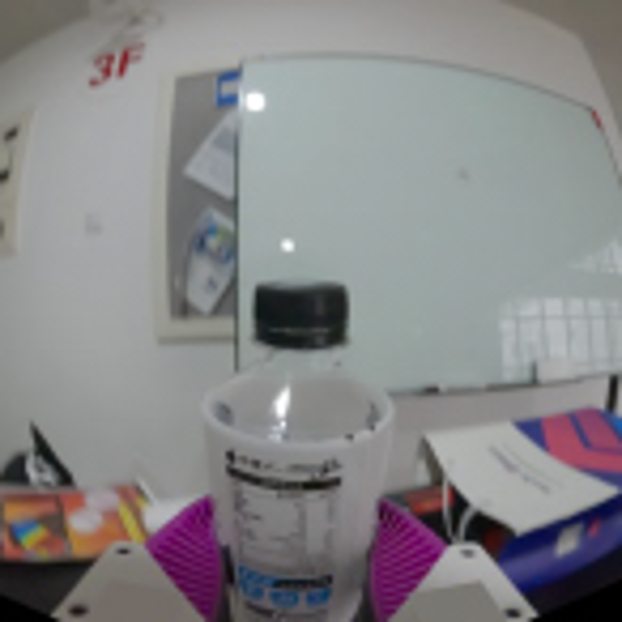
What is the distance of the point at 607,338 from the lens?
2.530 feet

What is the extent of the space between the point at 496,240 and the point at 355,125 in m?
0.429

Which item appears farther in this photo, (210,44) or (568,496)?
(210,44)

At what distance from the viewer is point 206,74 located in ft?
3.804

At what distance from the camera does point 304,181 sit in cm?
80.7

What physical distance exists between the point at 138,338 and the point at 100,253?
1.163ft

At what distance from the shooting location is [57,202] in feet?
3.896

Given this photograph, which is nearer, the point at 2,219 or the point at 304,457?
the point at 304,457

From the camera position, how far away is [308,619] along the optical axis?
9.7 centimetres

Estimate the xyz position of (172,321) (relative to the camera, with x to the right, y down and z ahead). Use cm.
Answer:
(-46.0, 2.9, 118.6)

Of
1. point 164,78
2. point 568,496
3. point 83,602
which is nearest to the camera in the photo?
point 83,602

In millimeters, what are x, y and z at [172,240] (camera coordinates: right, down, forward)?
(-459, -244, 1178)

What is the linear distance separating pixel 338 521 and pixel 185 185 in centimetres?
126.3

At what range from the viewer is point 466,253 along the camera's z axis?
791mm

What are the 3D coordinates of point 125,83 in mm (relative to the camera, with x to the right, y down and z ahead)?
(-737, -968, 1170)

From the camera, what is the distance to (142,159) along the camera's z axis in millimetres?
1189

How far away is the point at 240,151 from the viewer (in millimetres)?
815

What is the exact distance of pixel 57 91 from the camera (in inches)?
45.70

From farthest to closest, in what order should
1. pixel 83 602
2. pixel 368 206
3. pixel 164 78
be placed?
pixel 164 78 → pixel 368 206 → pixel 83 602

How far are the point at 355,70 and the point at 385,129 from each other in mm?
215

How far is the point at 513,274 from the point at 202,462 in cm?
116.2

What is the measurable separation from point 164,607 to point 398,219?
0.819m

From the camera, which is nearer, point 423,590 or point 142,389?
point 423,590
